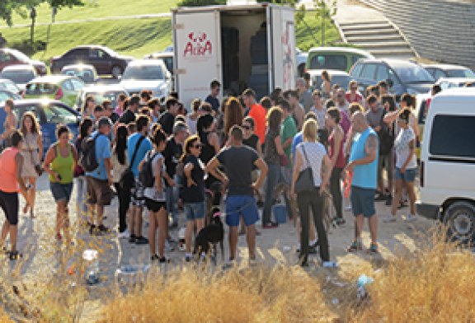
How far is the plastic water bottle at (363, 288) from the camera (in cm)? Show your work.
Opposite edges: (366, 275), (358, 300)
Physical size ≈ 28.6 cm
Size in the image = sqrt((366 - 358)^2 + (300 - 275)^2) = 26 px
Focal length ≈ 870 px
Depth = focal length * physical size / size in the image = 870 * 28.6 / 26 = 957.0 cm
